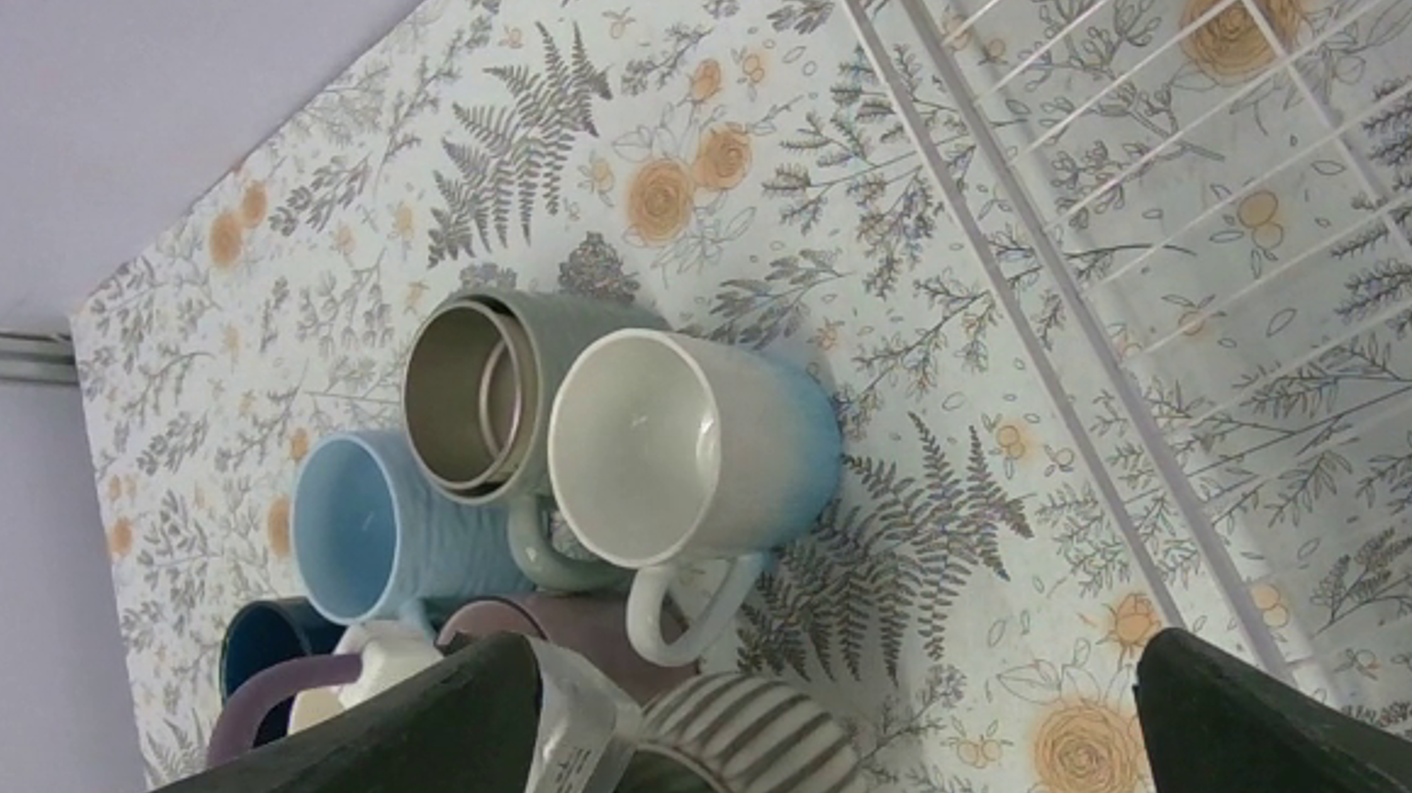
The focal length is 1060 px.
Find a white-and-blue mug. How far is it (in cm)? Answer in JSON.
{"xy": [398, 550], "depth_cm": 47.0}
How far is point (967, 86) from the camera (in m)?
0.392
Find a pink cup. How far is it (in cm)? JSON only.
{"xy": [578, 621], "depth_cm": 43.7}
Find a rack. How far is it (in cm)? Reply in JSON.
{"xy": [1410, 195], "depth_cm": 32.7}
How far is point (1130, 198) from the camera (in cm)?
37.5
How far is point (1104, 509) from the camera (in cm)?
38.4
